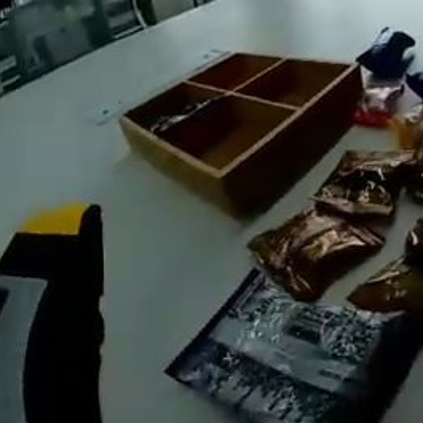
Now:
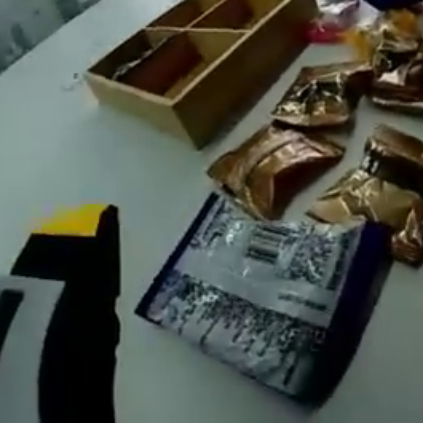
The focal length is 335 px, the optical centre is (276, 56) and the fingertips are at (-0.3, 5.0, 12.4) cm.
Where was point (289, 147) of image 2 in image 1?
[333, 233]
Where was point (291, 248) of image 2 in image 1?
[333, 331]
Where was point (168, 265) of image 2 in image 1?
[203, 332]
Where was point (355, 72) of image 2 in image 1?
[399, 164]
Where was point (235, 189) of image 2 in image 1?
[276, 267]
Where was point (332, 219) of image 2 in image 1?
[374, 307]
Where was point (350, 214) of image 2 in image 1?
[390, 304]
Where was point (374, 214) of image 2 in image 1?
[412, 305]
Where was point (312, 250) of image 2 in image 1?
[354, 334]
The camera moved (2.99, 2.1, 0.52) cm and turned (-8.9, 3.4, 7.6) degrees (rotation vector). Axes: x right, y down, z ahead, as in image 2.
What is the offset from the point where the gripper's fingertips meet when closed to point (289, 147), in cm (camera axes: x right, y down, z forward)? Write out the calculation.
Same point in image 1: (333, 233)
Lens distortion: too large to triangulate
Depth by eye ≈ 20.5 cm
Right of the camera = (x - centre x) * depth / focal length = (289 - 276) * 20.5 / 335 = 0.8 cm
Down from the camera = (y - centre y) * depth / focal length = (147 - 56) * 20.5 / 335 = 5.6 cm
From the fingertips = (right, down, depth) - fingertips = (0.8, 5.6, 20.5) - (-0.3, 5.0, 12.4) = (1.1, 0.6, 8.1) cm
Between the fingers? no
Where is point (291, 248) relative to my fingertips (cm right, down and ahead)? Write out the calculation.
Same point in image 1: (333, 331)
Lens distortion: too large to triangulate
Depth by eye ≈ 13.8 cm
Right of the camera ≈ 0.7 cm
Down from the camera ≈ 9.0 cm
From the fingertips = (right, down, depth) - fingertips = (0.7, 9.0, 13.8) - (-0.3, 5.0, 12.4) = (1.0, 4.0, 1.4) cm
Between the fingers? no
